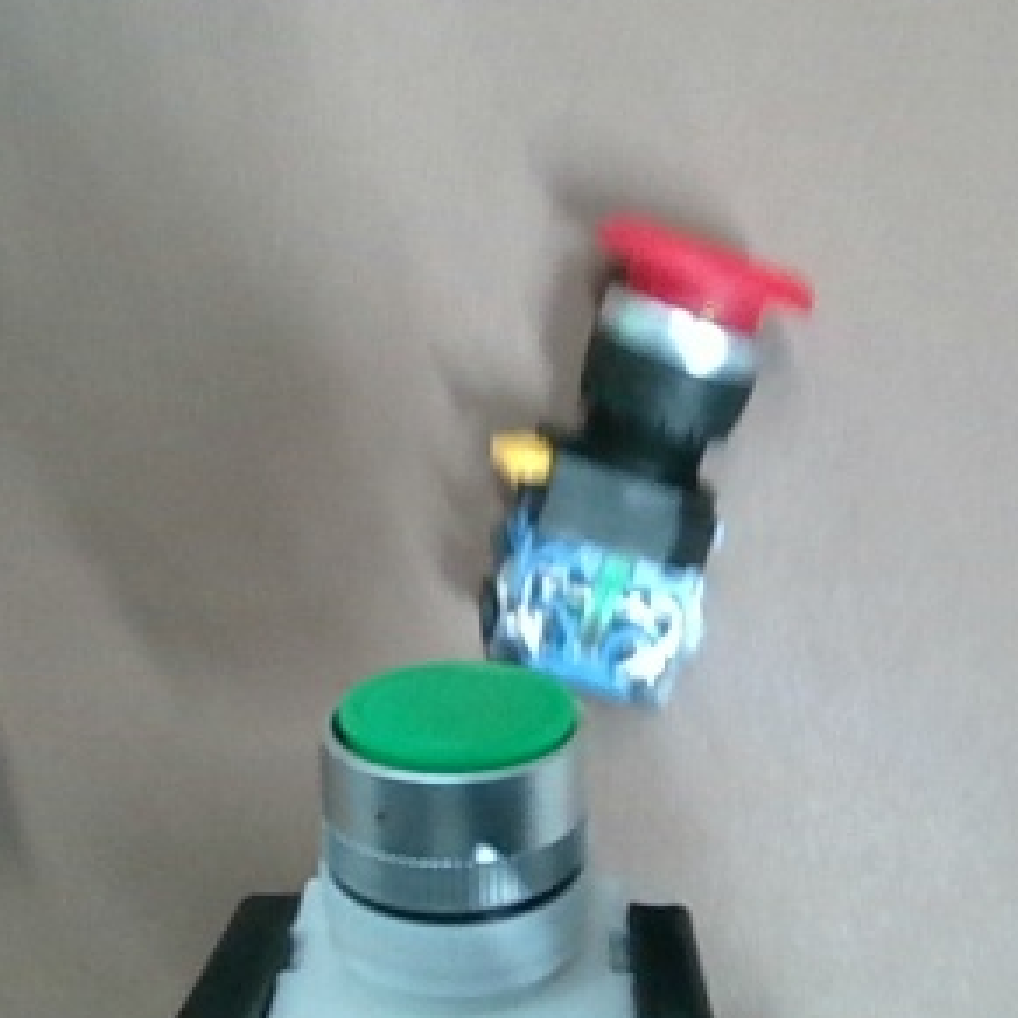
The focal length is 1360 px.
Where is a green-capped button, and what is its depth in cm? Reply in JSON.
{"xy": [442, 718], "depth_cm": 13.7}
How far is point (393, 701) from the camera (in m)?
0.141
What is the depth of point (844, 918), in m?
0.275
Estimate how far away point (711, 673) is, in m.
0.260
